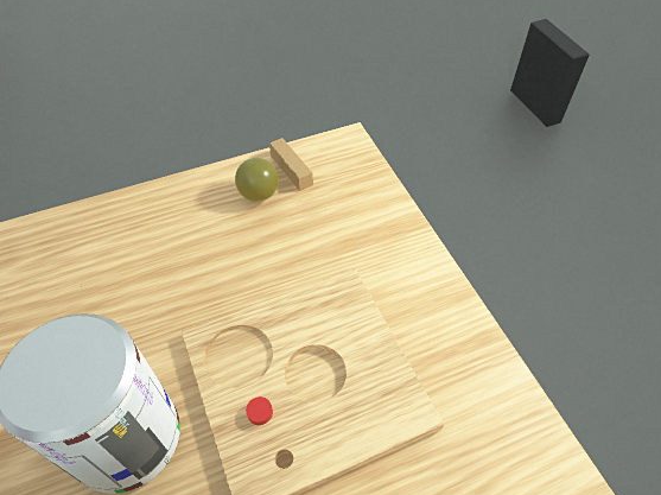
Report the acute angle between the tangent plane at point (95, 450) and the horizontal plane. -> 90°.
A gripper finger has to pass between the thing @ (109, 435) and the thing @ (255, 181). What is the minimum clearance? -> 184 mm.
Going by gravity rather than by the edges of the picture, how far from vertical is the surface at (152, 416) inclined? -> 0°.
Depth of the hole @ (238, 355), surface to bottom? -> 4 mm.
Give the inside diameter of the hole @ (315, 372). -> 45 mm.
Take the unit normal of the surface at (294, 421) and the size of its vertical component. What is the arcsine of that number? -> 90°.
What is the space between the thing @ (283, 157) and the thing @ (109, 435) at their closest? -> 222 mm.
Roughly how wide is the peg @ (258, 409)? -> 18 mm.
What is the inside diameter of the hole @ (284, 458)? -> 12 mm.
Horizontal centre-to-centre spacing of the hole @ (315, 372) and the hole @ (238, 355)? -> 59 mm.
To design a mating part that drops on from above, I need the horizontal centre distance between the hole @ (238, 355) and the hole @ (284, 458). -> 84 mm.
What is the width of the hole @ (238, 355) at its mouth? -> 51 mm.
